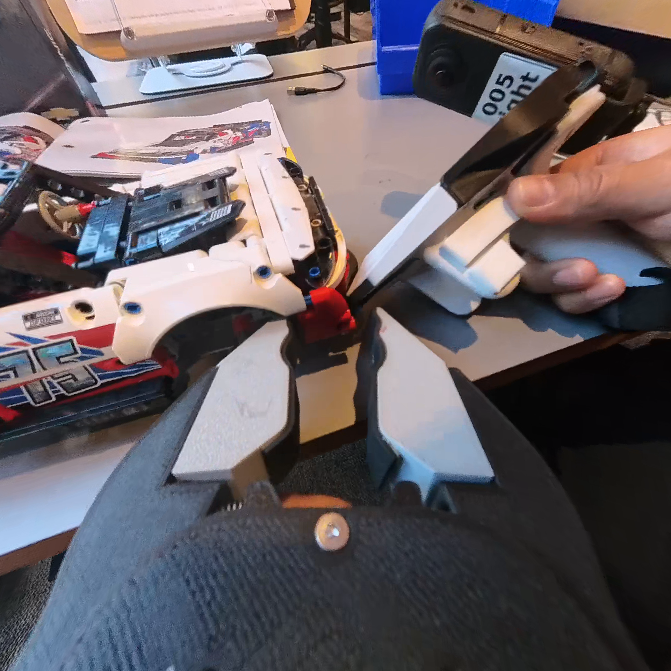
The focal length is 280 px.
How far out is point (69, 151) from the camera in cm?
30.1

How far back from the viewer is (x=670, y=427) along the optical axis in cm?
21.5

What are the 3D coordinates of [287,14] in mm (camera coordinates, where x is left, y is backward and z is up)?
(72, -421, 480)

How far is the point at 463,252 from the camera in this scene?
131 millimetres

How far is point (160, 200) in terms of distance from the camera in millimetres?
133

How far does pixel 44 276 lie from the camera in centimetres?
10.2

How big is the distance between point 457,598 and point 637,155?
0.604 ft

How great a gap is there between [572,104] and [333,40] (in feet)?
13.174

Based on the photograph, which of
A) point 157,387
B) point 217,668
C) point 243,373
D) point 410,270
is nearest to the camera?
point 217,668

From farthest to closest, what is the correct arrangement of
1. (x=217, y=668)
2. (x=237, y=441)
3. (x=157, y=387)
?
(x=157, y=387) → (x=237, y=441) → (x=217, y=668)

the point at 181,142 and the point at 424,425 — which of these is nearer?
the point at 424,425

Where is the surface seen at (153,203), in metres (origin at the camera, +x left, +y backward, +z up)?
(0.085, -0.131, 0.061)

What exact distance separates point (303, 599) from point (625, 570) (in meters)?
0.252

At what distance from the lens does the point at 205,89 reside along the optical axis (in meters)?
0.468

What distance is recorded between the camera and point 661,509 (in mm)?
187

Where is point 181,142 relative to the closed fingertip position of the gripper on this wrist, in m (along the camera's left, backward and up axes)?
(0.183, -0.184, 0.216)

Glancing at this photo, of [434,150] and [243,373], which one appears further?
[434,150]

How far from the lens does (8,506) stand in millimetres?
126

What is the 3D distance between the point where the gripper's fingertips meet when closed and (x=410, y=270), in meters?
0.050

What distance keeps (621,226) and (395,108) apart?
35.3 centimetres

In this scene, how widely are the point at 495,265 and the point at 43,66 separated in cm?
53.9

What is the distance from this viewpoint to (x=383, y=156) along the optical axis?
0.302 m

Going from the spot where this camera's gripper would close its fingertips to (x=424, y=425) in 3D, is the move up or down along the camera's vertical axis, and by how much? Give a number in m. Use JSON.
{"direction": "down", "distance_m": 0.039}

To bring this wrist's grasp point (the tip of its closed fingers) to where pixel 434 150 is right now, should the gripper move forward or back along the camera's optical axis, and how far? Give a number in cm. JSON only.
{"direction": "forward", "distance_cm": 15.1}

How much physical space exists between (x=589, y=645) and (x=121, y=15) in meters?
0.644

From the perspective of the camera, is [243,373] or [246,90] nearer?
[243,373]

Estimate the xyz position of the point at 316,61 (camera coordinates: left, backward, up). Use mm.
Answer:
(36, -529, 515)
